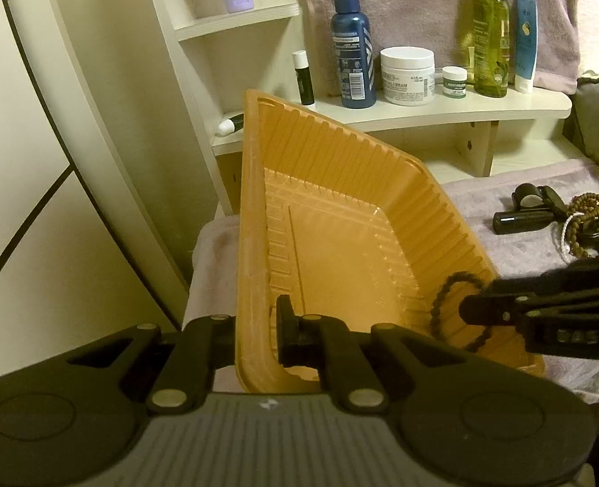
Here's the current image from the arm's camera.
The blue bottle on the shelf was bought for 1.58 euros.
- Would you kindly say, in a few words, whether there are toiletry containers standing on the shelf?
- Yes, there are.
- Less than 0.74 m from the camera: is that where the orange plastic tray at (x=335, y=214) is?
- Yes.
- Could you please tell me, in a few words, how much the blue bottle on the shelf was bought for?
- 1.58 euros
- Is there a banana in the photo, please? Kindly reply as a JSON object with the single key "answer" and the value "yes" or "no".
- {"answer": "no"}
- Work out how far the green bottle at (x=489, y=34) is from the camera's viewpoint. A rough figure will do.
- Somewhere near 0.30 m.
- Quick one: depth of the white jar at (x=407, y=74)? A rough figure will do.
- Depth: 0.32 m.
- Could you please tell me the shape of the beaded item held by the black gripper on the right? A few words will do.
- A round loop
